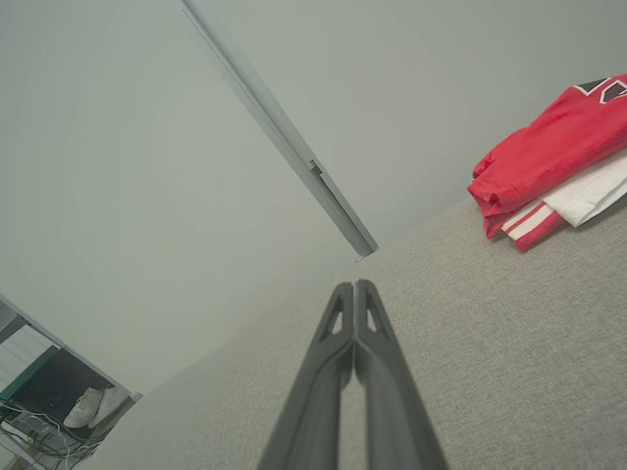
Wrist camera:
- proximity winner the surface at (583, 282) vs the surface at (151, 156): the surface at (583, 282)
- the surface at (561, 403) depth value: 15.1 centimetres
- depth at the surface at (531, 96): 59.2 centimetres
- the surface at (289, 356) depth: 36.9 centimetres
